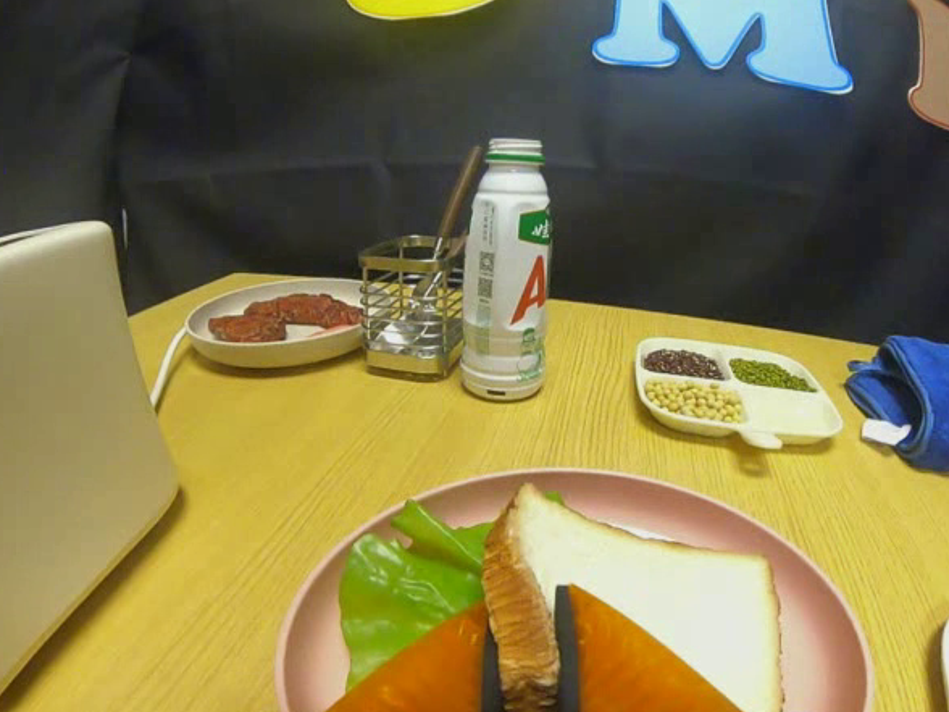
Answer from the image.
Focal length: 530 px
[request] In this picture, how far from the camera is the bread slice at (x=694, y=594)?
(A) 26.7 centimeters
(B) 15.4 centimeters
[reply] (B) 15.4 centimeters
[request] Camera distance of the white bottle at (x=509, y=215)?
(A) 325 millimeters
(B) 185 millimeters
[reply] (A) 325 millimeters
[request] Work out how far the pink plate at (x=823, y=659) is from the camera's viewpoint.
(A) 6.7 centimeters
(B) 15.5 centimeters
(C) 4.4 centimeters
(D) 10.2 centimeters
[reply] (B) 15.5 centimeters
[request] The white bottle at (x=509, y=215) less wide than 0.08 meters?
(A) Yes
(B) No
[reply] (A) Yes
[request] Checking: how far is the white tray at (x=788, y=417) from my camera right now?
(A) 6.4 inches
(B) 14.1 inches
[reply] (B) 14.1 inches
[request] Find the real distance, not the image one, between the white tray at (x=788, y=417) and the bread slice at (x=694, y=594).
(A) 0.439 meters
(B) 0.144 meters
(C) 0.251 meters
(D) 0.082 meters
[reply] (C) 0.251 meters
